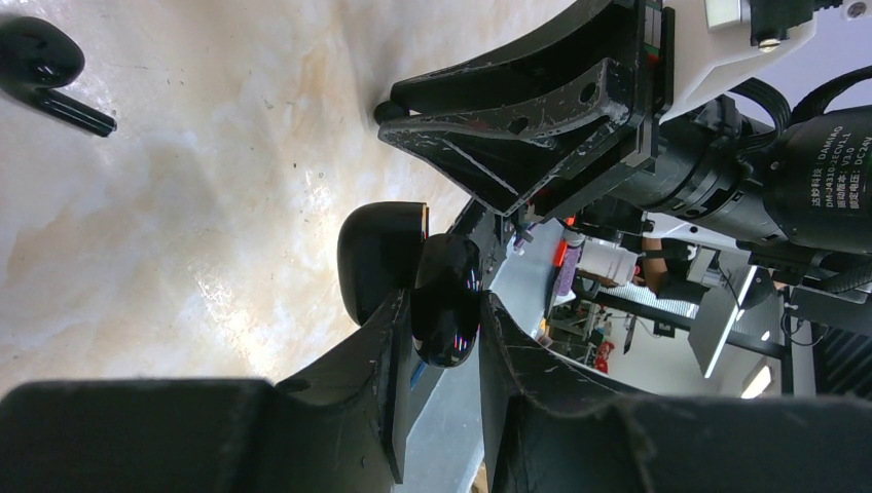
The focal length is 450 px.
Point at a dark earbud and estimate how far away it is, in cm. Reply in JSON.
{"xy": [40, 55], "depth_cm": 10.0}
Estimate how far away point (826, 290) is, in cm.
23.4
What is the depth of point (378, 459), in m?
0.077
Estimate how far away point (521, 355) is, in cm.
9.1
